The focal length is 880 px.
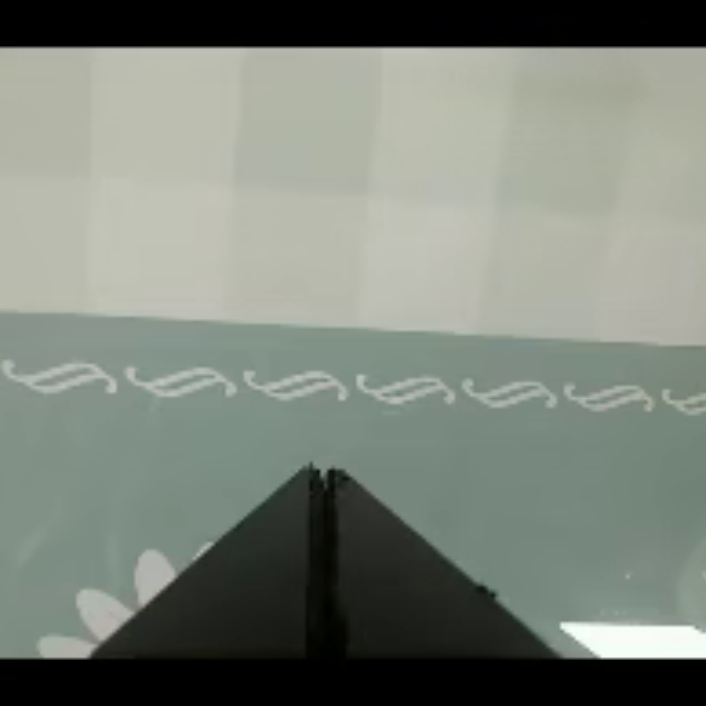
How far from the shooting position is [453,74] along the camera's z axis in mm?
260

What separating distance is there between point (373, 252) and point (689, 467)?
140 millimetres

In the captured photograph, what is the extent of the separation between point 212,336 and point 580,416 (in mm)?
127

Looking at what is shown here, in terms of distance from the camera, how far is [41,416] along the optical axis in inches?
10.35

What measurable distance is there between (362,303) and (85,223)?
86mm

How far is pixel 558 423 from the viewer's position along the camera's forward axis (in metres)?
0.297

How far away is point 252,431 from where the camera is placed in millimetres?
277

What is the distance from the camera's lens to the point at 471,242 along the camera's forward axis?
275 millimetres

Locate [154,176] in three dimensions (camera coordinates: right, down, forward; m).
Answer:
(-0.057, -0.051, 0.252)

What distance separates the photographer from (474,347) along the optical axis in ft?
0.933

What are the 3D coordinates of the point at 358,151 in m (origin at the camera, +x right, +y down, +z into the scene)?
(0.002, -0.060, 0.261)

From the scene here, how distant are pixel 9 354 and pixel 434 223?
134 millimetres

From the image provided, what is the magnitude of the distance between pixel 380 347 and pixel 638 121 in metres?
0.107

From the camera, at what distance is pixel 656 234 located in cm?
28.6

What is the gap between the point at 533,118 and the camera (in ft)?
0.879

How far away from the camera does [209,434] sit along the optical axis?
274mm

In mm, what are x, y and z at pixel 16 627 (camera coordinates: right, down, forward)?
(-108, 88, 277)

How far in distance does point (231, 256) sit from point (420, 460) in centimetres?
9.2
